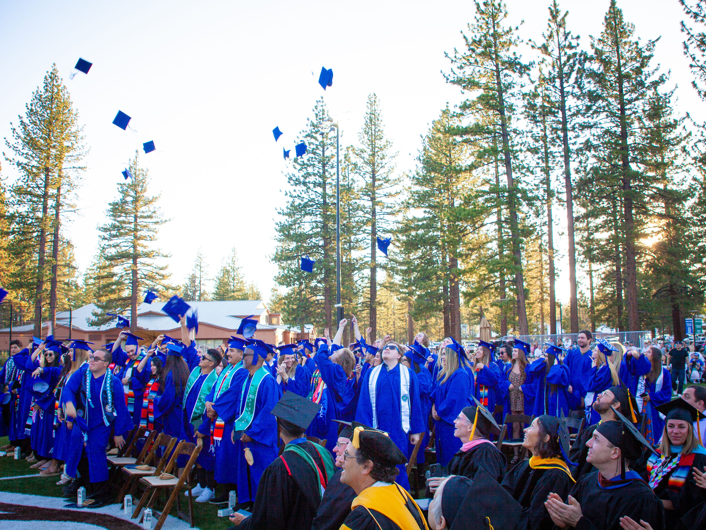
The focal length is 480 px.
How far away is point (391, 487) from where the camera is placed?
2.51 m

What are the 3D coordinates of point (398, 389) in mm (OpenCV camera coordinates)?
(571, 1549, 5958)

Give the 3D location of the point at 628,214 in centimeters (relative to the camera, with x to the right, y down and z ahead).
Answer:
(1322, -243, 2299)

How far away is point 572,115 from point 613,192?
4.22 meters

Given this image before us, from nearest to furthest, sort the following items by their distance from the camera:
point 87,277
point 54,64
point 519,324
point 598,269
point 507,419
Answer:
point 507,419 → point 519,324 → point 54,64 → point 598,269 → point 87,277

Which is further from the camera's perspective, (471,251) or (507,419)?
(471,251)

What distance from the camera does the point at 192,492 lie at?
6645 mm

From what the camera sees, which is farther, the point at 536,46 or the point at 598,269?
the point at 598,269

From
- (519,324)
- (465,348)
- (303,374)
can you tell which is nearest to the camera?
(303,374)

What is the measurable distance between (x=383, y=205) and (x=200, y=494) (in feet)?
92.0

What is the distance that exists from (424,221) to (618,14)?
48.1ft

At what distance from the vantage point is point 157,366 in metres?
7.43

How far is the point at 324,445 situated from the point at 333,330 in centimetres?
2746

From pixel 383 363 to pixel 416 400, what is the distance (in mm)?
610

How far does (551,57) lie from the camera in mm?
23654

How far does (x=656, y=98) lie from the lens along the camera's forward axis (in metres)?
23.1

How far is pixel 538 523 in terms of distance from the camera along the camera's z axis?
320cm

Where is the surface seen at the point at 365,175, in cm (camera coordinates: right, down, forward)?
(88, -634, 3381)

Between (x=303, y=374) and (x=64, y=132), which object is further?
(x=64, y=132)

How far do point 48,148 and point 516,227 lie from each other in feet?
90.2

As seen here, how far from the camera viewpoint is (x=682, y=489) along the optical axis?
11.3 feet

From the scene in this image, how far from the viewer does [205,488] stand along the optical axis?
6.60m

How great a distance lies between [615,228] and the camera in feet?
91.9
